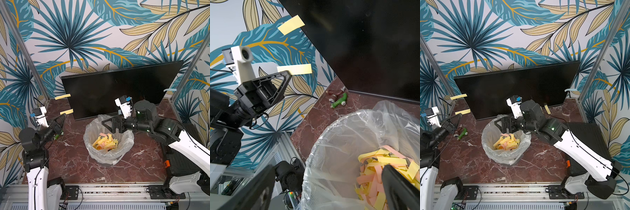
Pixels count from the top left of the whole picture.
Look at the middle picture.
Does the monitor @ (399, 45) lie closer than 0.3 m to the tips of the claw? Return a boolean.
true
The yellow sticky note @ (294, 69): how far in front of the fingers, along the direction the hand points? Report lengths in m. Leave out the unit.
0.194
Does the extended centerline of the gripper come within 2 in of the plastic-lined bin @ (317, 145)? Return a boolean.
false
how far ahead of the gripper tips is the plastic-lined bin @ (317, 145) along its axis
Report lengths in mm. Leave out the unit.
122
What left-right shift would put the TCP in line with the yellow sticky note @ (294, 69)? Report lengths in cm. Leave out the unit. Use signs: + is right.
-7.5
